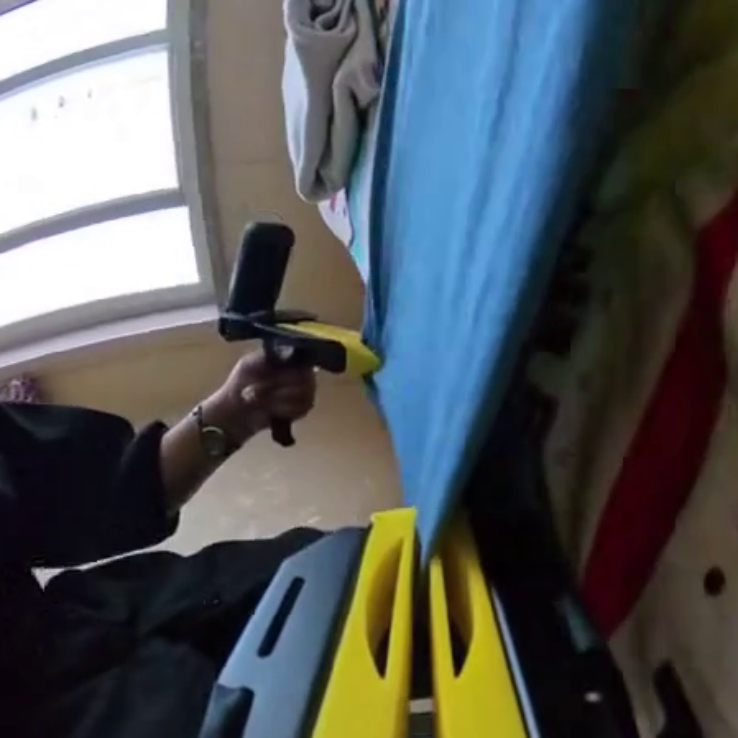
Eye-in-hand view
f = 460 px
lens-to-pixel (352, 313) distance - 5.3 ft
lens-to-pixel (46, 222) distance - 4.4 ft
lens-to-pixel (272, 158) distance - 4.2 ft
